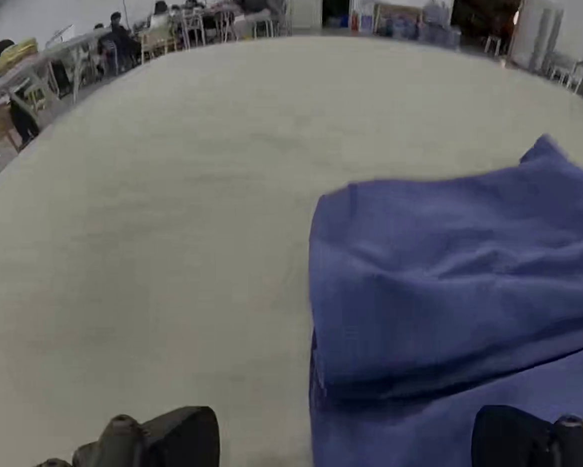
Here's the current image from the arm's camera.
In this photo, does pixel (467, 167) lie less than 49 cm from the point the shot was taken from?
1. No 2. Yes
2

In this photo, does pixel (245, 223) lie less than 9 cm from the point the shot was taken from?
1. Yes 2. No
2

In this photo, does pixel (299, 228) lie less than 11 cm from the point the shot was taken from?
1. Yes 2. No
2

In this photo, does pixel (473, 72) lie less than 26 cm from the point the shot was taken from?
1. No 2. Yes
1

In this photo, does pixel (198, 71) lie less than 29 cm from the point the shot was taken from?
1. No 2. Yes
1

